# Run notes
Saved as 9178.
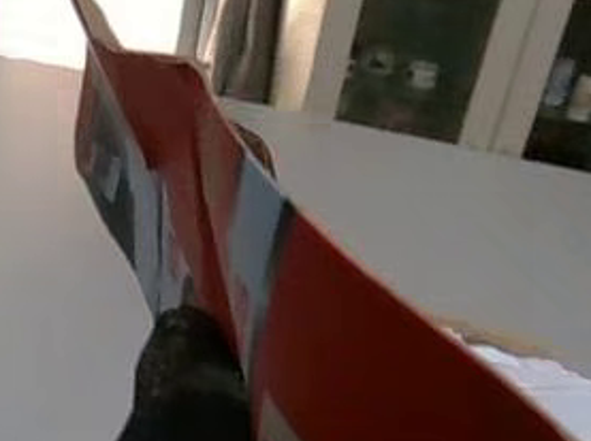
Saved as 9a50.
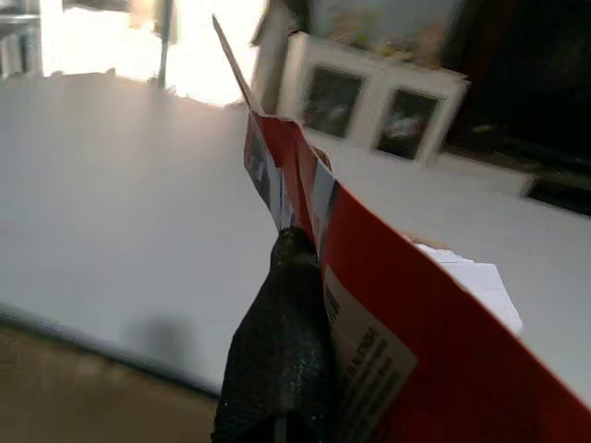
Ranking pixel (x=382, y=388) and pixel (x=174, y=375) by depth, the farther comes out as pixel (x=174, y=375).
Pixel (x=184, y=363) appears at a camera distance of 235 mm.
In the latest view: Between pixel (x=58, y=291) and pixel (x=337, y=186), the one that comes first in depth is pixel (x=337, y=186).
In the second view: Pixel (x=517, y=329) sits 98 mm from the camera.
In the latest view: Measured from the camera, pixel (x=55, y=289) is 261 mm away.
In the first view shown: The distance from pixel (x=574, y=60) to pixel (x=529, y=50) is 84 mm.
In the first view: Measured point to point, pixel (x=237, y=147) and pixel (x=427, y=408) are 27 mm apart.
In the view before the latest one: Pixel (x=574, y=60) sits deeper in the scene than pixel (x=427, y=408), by 1355 mm.
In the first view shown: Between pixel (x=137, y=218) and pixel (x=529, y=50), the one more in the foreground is pixel (x=137, y=218).
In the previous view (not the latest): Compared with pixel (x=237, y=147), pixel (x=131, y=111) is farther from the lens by 48 mm.
